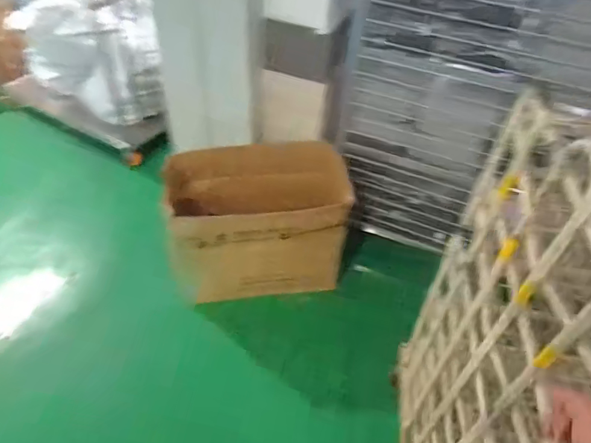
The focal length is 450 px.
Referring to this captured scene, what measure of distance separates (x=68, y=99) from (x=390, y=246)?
6.576 feet

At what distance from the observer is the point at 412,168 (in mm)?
1813

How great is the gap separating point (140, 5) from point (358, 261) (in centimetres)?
170.9

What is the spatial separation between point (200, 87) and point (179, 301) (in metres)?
0.956

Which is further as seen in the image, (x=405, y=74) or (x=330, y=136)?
(x=330, y=136)

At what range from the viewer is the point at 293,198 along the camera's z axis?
1.901 meters

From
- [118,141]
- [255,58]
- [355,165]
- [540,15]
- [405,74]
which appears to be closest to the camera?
[540,15]

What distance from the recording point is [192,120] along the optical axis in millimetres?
2089

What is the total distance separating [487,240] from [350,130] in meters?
1.022

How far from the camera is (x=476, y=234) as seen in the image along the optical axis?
967 millimetres

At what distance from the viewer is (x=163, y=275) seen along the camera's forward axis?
257.5 cm

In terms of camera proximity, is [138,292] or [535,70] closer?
[535,70]

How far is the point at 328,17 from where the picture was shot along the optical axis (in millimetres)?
1586

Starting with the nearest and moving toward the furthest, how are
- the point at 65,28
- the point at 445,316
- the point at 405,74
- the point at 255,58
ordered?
1. the point at 445,316
2. the point at 405,74
3. the point at 255,58
4. the point at 65,28

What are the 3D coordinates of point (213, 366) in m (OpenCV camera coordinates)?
(-0.314, 0.553, 1.718)

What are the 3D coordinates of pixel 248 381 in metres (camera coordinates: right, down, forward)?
(-0.178, 0.606, 1.701)

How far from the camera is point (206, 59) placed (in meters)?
1.886

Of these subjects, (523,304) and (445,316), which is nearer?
(523,304)

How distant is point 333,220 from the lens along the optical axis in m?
1.883

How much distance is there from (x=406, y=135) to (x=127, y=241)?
5.470 ft

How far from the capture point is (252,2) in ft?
5.371

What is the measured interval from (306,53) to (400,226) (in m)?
0.844

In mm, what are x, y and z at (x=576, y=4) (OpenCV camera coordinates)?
(816, -631, 1288)
